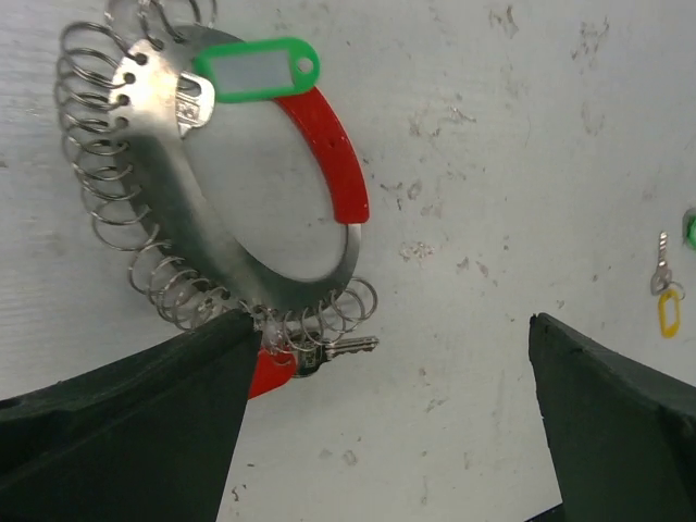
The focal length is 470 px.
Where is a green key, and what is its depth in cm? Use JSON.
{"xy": [263, 70], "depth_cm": 19.1}
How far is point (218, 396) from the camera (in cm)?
11.9
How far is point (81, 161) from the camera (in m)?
0.173
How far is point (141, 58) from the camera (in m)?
0.174
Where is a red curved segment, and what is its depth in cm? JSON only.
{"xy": [308, 109], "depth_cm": 20.7}
